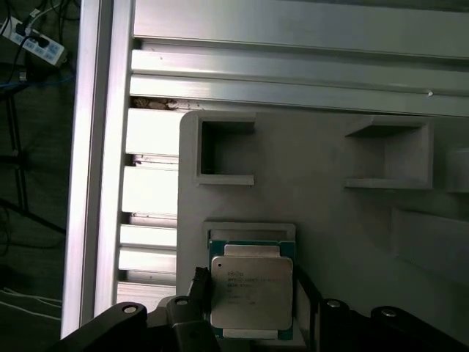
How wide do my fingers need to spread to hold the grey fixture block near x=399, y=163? The physical width of the grey fixture block near x=399, y=163 comes out to 4.6 cm.
